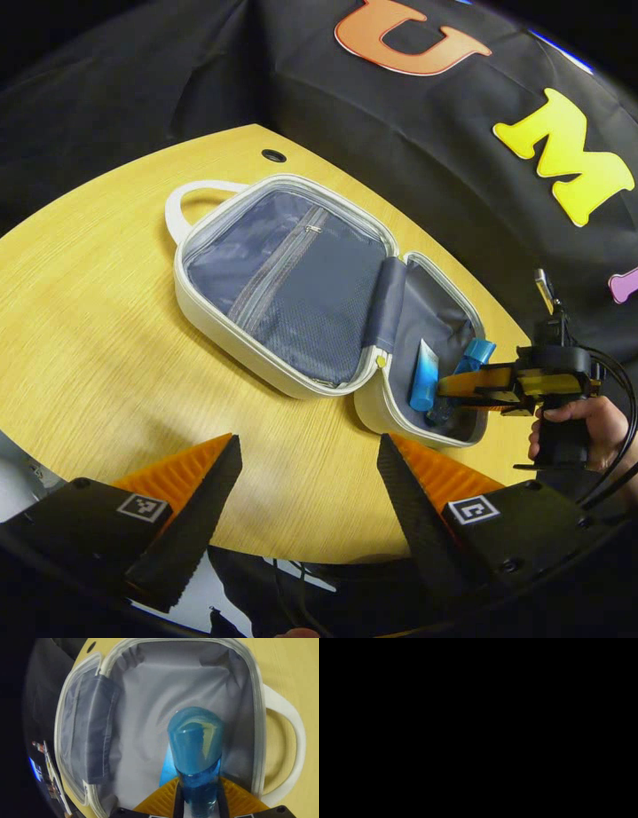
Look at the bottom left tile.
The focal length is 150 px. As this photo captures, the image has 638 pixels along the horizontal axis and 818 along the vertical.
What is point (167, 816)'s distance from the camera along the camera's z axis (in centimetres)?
8.1

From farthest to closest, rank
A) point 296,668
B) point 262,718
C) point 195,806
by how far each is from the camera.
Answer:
point 296,668
point 195,806
point 262,718

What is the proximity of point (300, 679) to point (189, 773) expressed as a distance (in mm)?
265

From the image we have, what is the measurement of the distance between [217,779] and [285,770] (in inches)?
5.36

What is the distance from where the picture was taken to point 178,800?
0.354ft

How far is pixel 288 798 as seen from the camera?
0.14 m

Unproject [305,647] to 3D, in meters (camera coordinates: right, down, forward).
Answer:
(0.300, -0.194, 0.148)

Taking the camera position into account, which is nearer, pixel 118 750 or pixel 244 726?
pixel 244 726

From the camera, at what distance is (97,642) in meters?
0.43

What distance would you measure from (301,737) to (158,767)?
21.0cm

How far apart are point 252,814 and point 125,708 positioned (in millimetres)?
243

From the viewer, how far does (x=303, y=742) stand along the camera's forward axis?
113 mm

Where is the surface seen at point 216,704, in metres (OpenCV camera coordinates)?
(0.080, -0.038, 0.195)

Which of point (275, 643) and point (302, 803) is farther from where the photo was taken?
point (275, 643)

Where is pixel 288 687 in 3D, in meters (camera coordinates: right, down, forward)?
(0.215, -0.075, 0.170)

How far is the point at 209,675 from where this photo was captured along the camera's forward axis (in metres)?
0.20

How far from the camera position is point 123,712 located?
10.06 inches

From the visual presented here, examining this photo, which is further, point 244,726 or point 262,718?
point 244,726

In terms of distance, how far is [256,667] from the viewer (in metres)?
0.11

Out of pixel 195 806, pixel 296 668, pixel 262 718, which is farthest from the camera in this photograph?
pixel 296 668

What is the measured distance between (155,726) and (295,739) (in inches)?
9.03

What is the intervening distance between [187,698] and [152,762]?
0.418 ft

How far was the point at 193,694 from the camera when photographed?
8.40 inches
